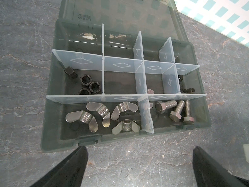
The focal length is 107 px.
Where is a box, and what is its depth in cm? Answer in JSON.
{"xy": [124, 138], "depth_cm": 16.8}
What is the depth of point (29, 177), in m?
0.16
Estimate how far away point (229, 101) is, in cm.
34.0
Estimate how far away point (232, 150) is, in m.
0.29
